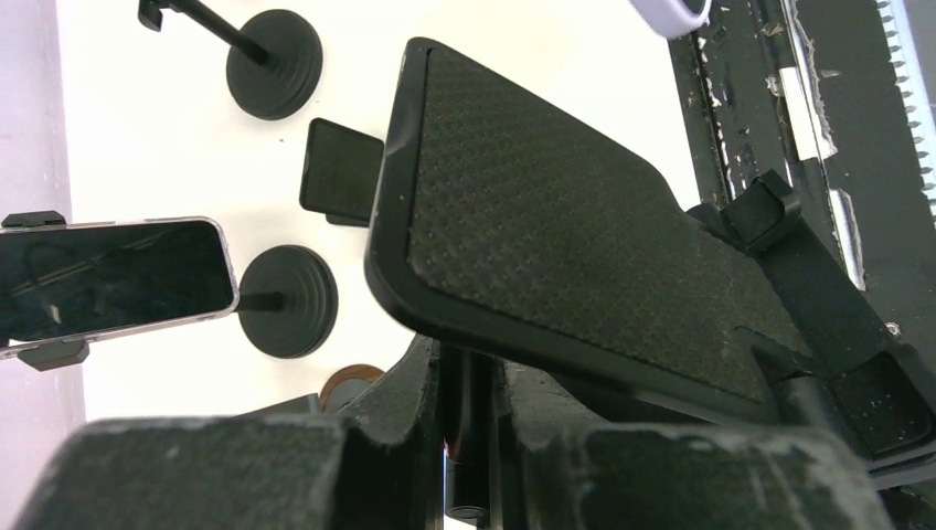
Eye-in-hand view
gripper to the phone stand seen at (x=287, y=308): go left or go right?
left
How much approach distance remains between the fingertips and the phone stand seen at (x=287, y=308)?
~18.2cm
